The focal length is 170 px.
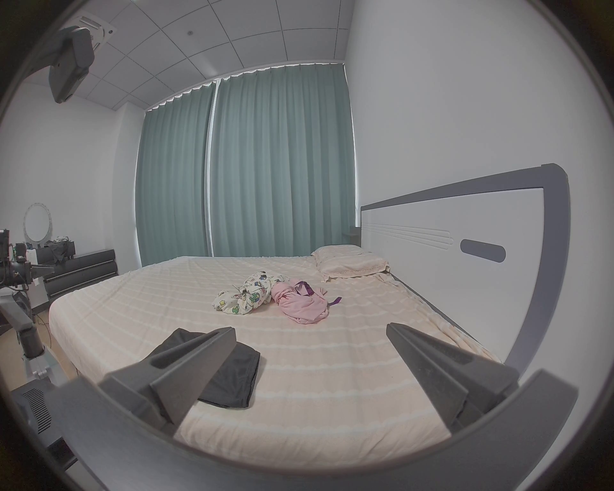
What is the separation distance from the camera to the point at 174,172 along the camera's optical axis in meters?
1.820

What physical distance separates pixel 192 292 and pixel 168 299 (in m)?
0.131

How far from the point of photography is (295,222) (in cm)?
188.4

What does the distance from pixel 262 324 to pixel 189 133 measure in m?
2.644

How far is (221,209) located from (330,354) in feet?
6.582

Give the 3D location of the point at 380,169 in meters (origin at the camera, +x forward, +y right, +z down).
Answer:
(1.055, 0.521, -0.544)

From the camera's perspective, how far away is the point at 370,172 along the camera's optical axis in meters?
1.277

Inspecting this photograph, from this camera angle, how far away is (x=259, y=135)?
1.730 m

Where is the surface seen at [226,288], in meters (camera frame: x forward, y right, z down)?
(0.829, -0.434, 0.229)

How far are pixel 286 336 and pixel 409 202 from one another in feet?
2.507

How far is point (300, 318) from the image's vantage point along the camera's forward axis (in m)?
0.537

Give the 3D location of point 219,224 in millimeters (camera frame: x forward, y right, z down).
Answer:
(1916, -1081, -271)

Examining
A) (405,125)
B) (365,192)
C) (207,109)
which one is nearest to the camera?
(405,125)

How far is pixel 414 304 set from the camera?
573mm

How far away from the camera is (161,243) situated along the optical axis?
78.21 inches

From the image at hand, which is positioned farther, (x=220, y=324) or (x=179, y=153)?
(x=179, y=153)

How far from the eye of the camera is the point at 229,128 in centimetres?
172.0

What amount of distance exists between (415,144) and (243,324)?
3.359 feet

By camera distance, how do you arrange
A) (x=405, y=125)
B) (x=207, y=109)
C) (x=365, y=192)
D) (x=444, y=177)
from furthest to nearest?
(x=207, y=109)
(x=365, y=192)
(x=405, y=125)
(x=444, y=177)

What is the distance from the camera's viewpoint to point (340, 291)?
776 millimetres

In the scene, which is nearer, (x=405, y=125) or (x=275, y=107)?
(x=405, y=125)

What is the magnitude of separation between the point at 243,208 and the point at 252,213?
13.0 centimetres

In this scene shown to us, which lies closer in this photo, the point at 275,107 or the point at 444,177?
the point at 444,177
